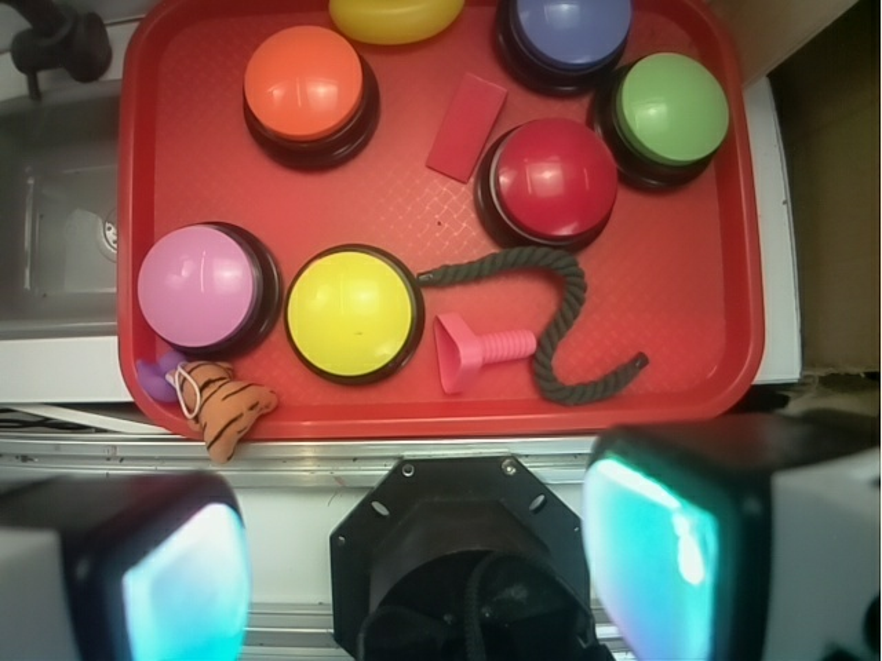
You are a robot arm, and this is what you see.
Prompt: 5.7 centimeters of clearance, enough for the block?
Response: yes

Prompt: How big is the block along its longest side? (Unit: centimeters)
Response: 6.2

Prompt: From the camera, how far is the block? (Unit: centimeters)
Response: 28.4

